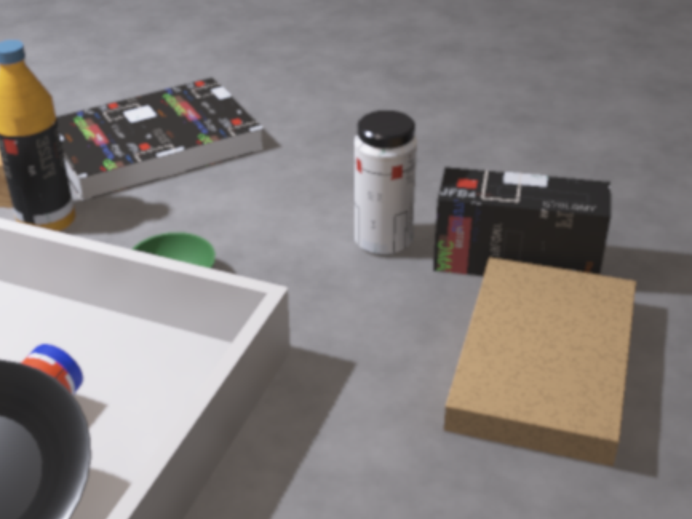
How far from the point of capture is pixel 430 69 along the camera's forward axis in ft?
4.587

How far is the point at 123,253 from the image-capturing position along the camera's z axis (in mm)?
928

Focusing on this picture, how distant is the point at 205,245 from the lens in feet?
3.348

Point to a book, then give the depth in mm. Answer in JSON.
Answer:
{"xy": [154, 138], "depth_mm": 1191}

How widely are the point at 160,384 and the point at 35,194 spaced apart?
0.294 meters

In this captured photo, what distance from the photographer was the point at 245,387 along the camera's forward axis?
839 millimetres

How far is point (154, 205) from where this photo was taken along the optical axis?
3.706ft

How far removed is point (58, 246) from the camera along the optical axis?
94.7 cm

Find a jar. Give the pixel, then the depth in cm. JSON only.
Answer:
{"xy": [384, 181], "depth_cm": 99.0}

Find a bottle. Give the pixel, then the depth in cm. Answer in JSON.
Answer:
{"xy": [29, 142], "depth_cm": 101.5}

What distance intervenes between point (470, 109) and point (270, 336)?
553 millimetres

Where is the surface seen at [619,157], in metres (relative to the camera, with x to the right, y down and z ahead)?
(0.320, -0.120, 1.205)

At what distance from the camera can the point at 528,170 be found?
118.4 cm

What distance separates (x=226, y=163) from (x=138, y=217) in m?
0.145

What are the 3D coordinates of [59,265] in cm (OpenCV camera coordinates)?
(-28.0, 0.6, 96.2)

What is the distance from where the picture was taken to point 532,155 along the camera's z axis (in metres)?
1.210
